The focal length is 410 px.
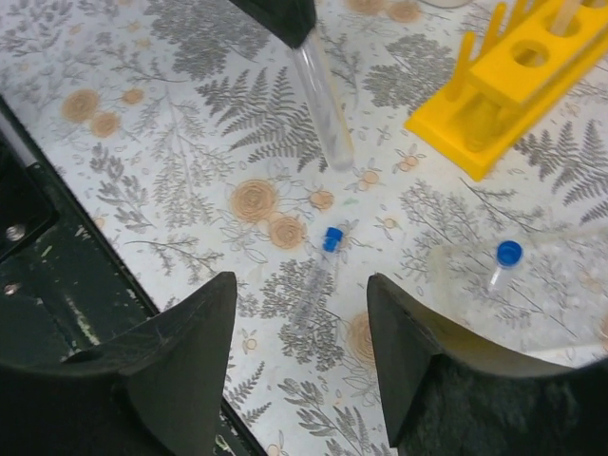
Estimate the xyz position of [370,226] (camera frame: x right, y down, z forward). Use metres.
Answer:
(0.052, -0.001, 0.324)

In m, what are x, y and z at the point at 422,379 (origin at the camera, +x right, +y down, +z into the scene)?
(0.023, 0.030, 0.081)

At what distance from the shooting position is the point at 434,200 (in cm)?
32.5

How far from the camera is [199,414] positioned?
0.10m

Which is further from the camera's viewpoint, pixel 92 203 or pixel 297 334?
pixel 92 203

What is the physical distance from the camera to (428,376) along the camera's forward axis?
0.251ft

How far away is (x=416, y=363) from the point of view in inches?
3.35

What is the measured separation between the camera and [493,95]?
0.25m

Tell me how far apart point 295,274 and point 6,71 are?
0.39 meters

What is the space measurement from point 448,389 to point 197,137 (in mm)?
350

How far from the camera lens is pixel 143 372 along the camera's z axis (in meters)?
0.07

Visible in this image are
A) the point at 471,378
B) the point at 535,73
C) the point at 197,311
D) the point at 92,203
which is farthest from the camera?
the point at 92,203

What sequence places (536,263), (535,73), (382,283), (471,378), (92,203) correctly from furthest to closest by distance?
(92,203) > (536,263) > (535,73) > (382,283) > (471,378)

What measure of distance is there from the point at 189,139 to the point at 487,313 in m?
0.29

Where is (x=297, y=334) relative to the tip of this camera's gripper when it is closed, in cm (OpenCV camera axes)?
(-0.3, 5.8, 15.2)

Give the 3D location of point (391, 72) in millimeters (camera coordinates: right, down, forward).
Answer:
(80, -141, 375)

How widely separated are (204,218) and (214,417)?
0.798 feet

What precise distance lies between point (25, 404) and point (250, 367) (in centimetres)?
26.7

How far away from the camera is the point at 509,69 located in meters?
0.25

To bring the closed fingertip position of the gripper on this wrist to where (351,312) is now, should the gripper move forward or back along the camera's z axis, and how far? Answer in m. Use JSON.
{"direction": "forward", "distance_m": 0.153}

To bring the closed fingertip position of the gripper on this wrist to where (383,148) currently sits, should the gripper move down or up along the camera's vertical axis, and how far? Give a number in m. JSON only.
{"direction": "up", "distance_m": 0.087}

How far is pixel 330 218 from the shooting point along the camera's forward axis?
331 mm

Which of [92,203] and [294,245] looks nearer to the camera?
[294,245]

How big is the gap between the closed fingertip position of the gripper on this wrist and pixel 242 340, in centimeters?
17.4

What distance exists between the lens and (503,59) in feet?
0.84

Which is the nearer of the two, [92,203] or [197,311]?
[197,311]

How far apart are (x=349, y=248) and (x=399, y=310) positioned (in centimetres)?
21.7
